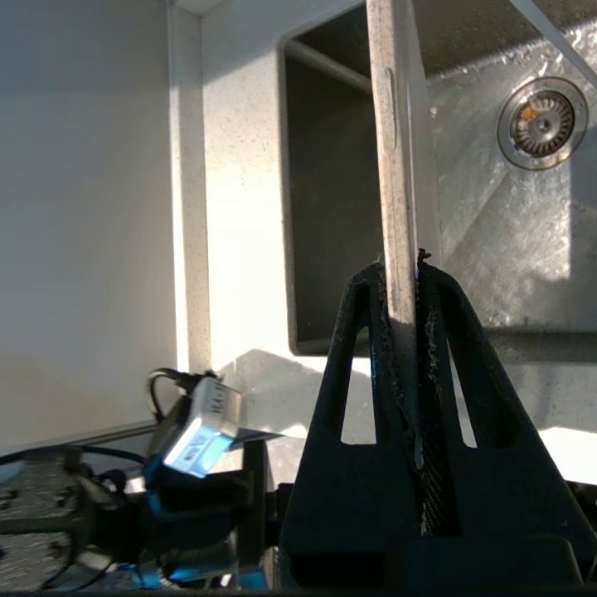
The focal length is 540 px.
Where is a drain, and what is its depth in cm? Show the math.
Pixel: (543, 113)
Edges: (542, 79), (542, 168)
Apparent size = 168 − 79 = 89 px
Physical size ≈ 11.4 cm
Depth = focal length × physical size ÷ apparent size = 540 × 11.4 ÷ 89 = 69.2 cm
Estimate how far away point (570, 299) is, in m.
0.646
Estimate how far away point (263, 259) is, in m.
0.704
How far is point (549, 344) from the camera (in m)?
0.573
